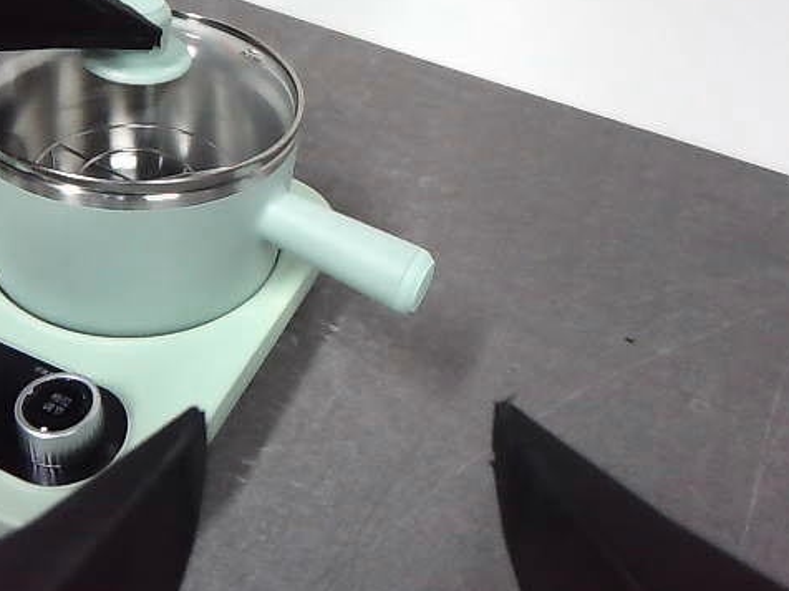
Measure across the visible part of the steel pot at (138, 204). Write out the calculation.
Actual size: about 15.5 cm
Edges: (177, 17), (205, 322)
Apparent size = sqrt((205 - 177)^2 + (322 - 17)^2) = 306 px
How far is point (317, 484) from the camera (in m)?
0.376
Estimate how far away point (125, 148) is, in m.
0.397
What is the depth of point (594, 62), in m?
0.693
